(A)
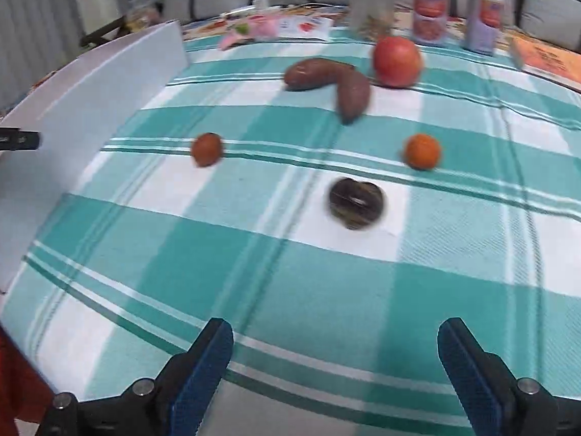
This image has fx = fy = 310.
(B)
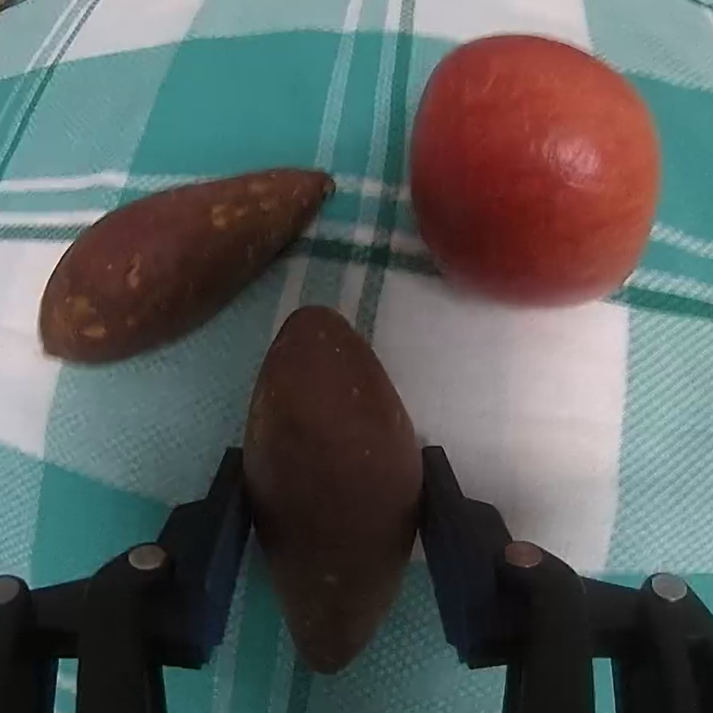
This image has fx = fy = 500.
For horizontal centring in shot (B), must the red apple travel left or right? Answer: left
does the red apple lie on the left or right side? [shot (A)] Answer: right
